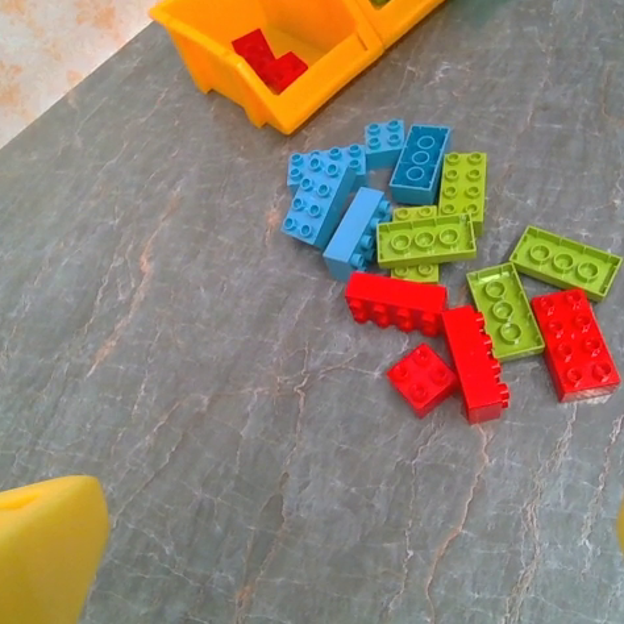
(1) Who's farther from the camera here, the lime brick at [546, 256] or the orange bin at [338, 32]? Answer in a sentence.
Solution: Of the two, the lime brick at [546, 256] and the orange bin at [338, 32], the farther is the orange bin.
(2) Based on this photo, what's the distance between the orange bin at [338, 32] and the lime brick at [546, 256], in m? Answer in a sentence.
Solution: The actual distance between the orange bin at [338, 32] and the lime brick at [546, 256] is close to 0.289 metres.
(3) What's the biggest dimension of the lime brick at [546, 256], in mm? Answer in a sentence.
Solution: Lengthwise, the lime brick at [546, 256] comes in at around 64 millimetres.
